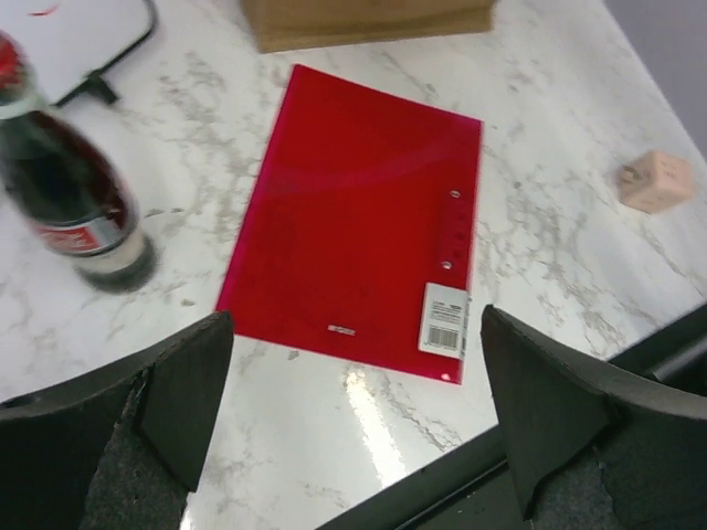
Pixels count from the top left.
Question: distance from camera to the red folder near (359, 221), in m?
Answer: 0.450 metres.

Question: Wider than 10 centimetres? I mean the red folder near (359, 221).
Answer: Yes.

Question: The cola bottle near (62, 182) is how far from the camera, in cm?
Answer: 21.5 centimetres.

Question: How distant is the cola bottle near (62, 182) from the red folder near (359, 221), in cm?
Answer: 27.8 centimetres.

